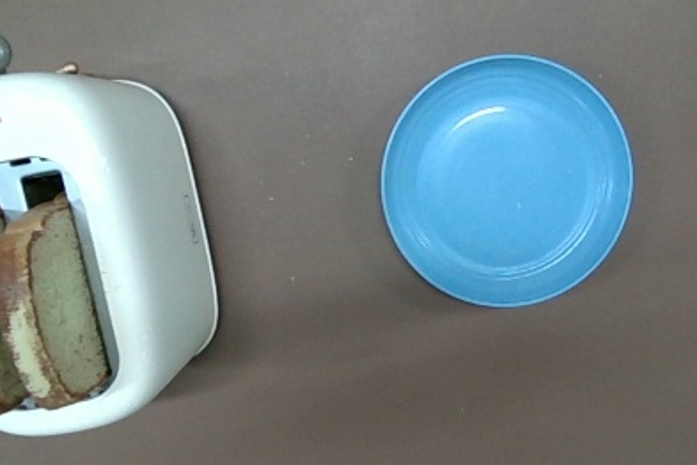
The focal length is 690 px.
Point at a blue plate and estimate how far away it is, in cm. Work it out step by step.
Location: (508, 158)
Edge pixels: (507, 55), (507, 306)
Apparent span = 306 - 55 = 251 px
Real span ≈ 19.9 cm
Depth = focal length * real span / apparent span = 690 * 19.9 / 251 = 54.7 cm
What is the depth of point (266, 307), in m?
0.580
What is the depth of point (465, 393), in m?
0.591
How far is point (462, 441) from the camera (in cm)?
59.7
